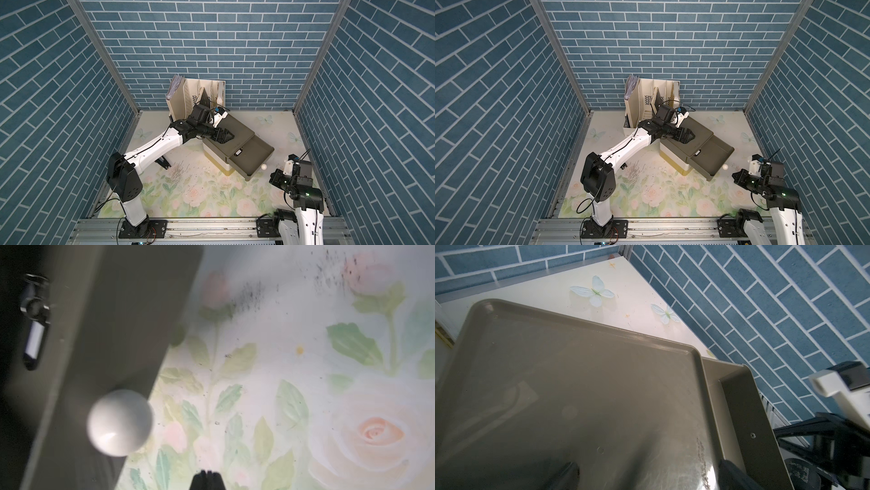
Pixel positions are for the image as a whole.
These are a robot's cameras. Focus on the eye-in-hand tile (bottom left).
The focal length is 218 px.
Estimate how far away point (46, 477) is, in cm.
9.3
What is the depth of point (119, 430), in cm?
9.3
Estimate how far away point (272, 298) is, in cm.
24.6
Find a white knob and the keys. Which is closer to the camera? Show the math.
White knob: pixel (119, 422), depth ~ 9.3 cm
Keys: pixel (35, 324), depth ~ 16.9 cm
Depths: 9.3 < 16.9
Closer: white knob
